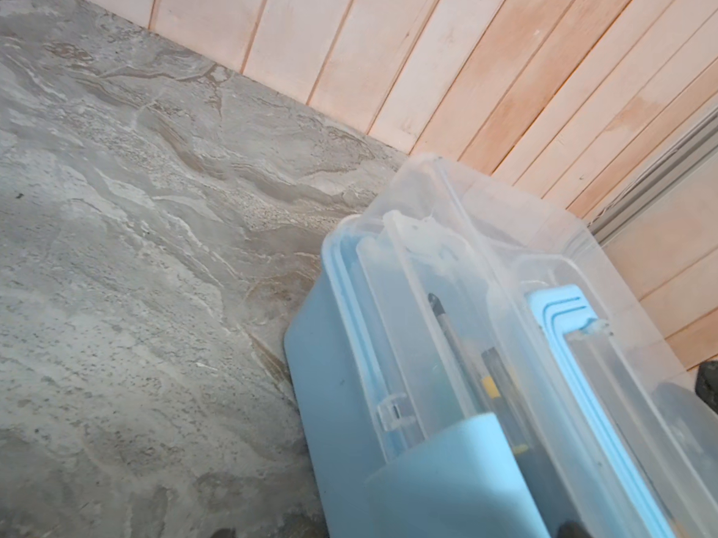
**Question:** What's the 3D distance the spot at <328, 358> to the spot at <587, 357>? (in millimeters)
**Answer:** I'd say 109 millimeters.

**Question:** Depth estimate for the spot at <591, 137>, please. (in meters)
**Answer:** About 0.595 meters.

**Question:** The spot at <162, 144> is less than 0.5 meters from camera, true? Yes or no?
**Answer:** yes

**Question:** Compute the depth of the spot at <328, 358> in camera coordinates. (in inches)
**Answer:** The depth is 7.4 inches.

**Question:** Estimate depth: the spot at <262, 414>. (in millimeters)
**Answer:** The spot at <262, 414> sits about 201 millimeters away.

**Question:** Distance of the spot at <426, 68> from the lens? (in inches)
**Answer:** It's roughly 18.6 inches from the lens.

